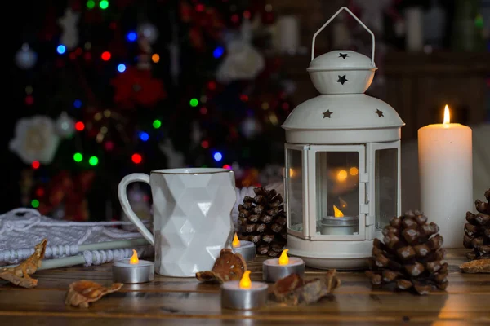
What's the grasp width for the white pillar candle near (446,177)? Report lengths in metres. 0.053 m
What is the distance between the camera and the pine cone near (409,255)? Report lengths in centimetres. 89.3 cm
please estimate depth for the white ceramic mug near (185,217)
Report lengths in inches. 37.8 in
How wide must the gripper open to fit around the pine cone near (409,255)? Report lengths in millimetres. 67 mm
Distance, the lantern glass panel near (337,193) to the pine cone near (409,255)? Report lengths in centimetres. 16.1 cm
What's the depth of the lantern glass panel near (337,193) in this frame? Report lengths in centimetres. 103.8 cm
